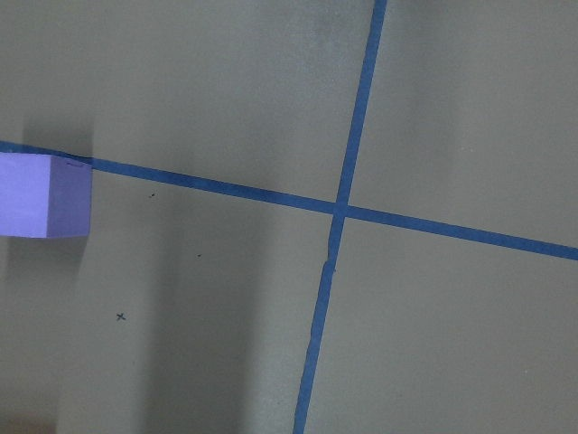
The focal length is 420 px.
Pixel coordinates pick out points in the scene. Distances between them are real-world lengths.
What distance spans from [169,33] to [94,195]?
0.151m

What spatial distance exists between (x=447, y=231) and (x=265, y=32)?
0.743ft

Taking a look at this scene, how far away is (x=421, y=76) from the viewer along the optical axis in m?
0.349

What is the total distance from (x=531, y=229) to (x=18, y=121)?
0.442 meters

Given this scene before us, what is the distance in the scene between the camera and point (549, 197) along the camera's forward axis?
34.7 cm

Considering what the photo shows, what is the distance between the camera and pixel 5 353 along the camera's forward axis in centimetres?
35.5

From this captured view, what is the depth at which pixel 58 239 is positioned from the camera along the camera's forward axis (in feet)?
1.164

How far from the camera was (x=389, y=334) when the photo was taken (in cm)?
35.0

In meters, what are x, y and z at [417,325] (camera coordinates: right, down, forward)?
(0.107, 0.092, 0.349)

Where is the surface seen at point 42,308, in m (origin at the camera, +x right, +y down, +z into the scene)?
(-0.211, 0.079, 0.355)

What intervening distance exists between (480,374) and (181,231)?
27.8 cm

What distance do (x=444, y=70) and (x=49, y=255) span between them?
368mm

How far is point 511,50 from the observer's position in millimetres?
347

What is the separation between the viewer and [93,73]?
13.93 inches

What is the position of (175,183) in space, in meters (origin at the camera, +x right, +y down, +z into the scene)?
(-0.097, -0.027, 0.353)

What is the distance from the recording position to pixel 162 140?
35.3cm

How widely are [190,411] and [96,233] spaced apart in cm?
17.0

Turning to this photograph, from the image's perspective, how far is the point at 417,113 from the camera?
349mm
